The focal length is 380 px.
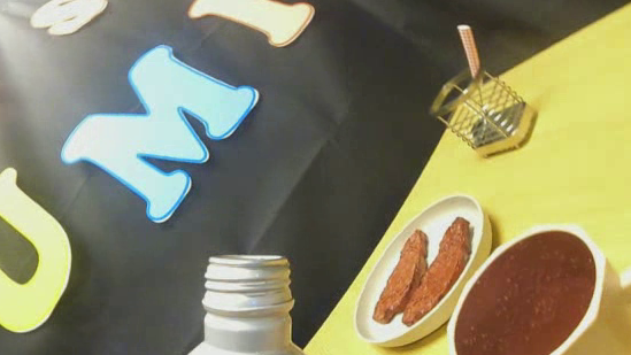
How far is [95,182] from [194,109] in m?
0.243

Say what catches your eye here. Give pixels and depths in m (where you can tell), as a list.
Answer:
- white oval dish (422, 285): 0.345 m
- wire holder (482, 110)
- white cup (554, 333)

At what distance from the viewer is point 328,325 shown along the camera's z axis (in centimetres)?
43.8

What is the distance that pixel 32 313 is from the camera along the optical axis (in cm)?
51.0

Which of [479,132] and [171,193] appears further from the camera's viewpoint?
[171,193]

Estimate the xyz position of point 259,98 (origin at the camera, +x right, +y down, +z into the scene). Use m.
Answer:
(-0.103, -0.180, 0.719)

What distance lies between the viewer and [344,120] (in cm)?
73.7

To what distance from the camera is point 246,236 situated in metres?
0.633

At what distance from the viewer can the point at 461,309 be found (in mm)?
154

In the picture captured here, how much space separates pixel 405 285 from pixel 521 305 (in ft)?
0.688

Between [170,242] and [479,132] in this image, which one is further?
[170,242]

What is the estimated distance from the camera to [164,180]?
63.5 cm

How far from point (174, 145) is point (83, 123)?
20.4 cm

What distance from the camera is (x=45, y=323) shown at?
0.511 metres

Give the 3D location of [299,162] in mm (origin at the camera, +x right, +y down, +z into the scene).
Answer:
(-28, -32, 692)

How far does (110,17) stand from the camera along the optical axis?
0.738 metres

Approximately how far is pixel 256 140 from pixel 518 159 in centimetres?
44.8

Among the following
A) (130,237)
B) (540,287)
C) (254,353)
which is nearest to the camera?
(254,353)
